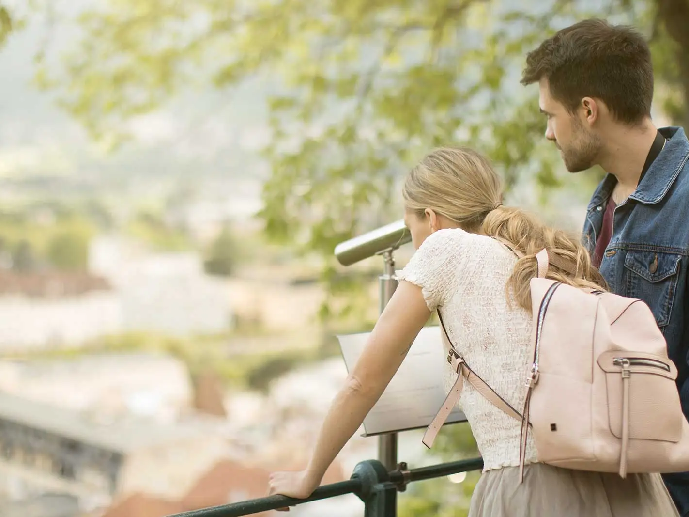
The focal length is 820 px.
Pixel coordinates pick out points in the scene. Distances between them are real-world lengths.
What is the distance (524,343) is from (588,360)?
0.10m

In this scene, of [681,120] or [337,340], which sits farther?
[681,120]

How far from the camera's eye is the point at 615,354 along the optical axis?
1132 millimetres

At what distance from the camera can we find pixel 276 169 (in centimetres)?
609

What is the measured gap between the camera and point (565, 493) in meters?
1.21

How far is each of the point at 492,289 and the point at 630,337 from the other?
0.67ft

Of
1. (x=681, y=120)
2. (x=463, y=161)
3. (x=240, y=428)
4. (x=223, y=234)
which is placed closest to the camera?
(x=463, y=161)

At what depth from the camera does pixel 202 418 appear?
3074 centimetres

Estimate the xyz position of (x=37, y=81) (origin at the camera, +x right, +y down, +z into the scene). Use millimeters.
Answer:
(-2317, -1336, 6131)

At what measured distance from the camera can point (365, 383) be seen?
129 cm

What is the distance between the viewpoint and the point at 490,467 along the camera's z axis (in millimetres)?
1241

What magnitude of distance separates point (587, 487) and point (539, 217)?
43 cm

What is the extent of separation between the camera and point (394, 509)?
5.09 feet

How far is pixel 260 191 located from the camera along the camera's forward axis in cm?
589

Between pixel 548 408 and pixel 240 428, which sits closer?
pixel 548 408

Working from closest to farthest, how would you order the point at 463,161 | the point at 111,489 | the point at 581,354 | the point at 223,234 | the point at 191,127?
the point at 581,354 → the point at 463,161 → the point at 191,127 → the point at 111,489 → the point at 223,234

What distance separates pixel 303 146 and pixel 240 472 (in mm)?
15839

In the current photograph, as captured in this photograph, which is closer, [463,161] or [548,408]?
[548,408]

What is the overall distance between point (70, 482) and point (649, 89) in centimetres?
2529

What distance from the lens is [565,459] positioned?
114 centimetres

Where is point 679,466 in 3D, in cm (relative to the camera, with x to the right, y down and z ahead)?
(47, 29, 115)

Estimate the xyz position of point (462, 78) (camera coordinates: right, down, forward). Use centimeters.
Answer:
(87, -132, 606)

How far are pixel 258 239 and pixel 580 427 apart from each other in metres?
5.16
